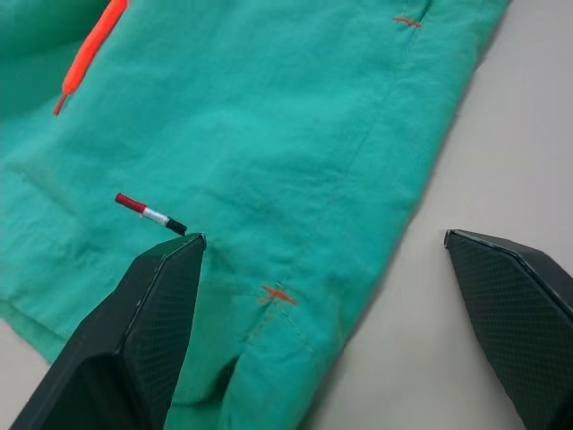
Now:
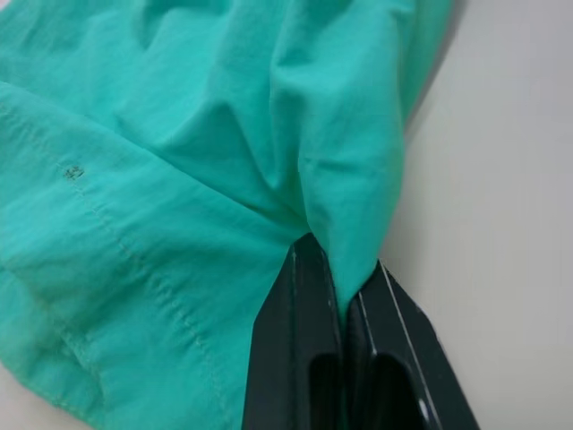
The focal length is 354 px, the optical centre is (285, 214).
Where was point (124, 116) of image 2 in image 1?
out of view
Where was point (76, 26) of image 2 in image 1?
out of view
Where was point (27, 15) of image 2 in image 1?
out of view
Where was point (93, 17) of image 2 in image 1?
out of view
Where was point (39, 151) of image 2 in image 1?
out of view
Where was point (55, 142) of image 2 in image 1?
out of view
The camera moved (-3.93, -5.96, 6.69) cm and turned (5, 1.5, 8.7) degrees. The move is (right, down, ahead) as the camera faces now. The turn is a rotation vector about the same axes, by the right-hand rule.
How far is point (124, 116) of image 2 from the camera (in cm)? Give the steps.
In image 1: out of view, so can't triangulate
Depth by eye ≈ 11.3 cm
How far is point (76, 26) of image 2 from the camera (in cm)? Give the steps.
In image 1: out of view, so can't triangulate
Depth by eye ≈ 15.3 cm
